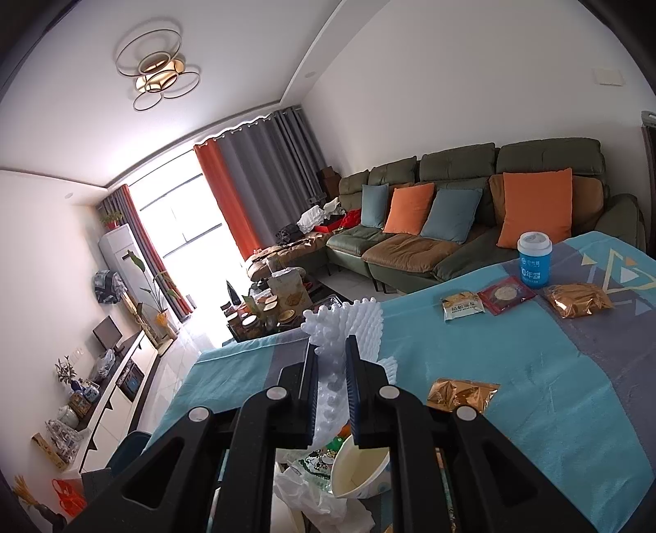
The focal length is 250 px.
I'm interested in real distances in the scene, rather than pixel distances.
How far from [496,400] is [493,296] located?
18.0 cm

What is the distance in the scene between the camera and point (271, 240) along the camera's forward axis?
3762mm

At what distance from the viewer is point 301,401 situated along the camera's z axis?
75 millimetres

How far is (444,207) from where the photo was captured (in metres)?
1.46

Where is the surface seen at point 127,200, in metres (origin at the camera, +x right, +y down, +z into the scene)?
(-3.023, -1.251, 2.689)

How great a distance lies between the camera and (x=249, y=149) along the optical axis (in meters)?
3.31

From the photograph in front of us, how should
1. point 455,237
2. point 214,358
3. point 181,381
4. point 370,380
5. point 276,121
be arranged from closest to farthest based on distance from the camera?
point 370,380 → point 214,358 → point 455,237 → point 181,381 → point 276,121

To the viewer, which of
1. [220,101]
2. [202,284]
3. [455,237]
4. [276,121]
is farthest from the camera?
[202,284]

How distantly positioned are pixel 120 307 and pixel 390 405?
12.253ft

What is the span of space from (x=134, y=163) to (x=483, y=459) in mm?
4029

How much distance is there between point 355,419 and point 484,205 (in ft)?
5.18

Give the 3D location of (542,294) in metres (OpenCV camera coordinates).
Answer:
(0.308, 0.015, 0.269)

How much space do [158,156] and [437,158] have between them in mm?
3491

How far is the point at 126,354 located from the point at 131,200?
234.5cm

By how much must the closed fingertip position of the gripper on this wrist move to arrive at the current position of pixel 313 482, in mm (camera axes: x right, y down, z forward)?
(-14, 114, 18)

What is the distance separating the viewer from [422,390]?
24.6 cm

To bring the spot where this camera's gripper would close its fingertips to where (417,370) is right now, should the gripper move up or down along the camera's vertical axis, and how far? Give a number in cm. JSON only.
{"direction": "down", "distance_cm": 6.6}

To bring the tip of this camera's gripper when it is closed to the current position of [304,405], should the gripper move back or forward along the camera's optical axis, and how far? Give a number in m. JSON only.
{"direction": "back", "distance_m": 0.056}

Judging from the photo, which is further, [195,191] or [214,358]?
[195,191]

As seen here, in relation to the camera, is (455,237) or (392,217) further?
(392,217)

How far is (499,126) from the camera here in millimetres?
1104

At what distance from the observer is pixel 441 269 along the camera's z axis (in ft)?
3.70

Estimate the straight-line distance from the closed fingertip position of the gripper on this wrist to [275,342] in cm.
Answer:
33.9

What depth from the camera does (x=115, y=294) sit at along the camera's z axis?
233.2cm

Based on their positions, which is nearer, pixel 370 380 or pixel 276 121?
pixel 370 380

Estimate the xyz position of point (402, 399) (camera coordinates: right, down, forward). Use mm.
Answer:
(22, 36, 70)

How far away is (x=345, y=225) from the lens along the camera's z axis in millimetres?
2601
